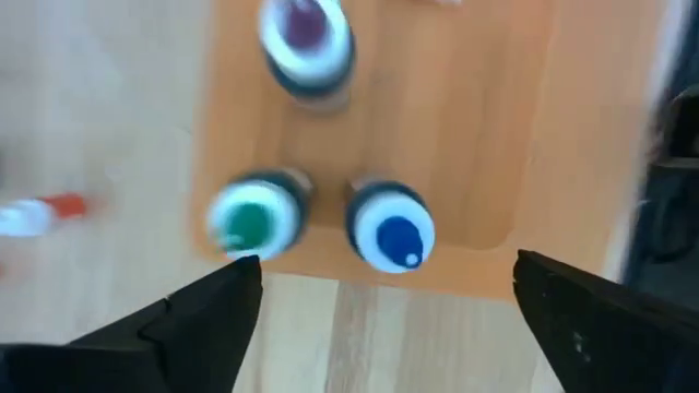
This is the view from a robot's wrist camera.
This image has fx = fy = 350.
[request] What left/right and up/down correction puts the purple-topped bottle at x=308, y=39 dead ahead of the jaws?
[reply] 2.5 cm left, 6.5 cm up
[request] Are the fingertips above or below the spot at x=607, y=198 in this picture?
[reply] below
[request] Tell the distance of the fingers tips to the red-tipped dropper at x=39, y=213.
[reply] 18.6 cm
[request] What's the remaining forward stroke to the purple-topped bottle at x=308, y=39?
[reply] 3.2 cm
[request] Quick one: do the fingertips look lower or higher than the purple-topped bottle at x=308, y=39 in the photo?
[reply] lower
